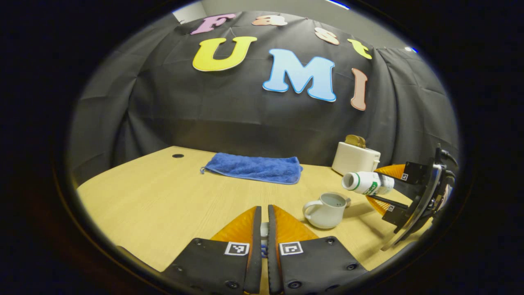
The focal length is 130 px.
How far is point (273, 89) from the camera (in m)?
0.59
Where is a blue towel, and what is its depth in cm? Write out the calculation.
Position in the image: (273, 170)
Edges: (205, 166), (301, 170)
Apparent size = sqrt((301 - 205)^2 + (170 - 166)^2) = 96 px
Physical size: about 37.2 cm
Depth = focal length * physical size / apparent size = 130 * 37.2 / 96 = 50.4 cm
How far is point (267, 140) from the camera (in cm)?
65.5
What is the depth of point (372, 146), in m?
0.63
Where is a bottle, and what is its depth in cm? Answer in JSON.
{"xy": [362, 182], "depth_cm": 20.1}
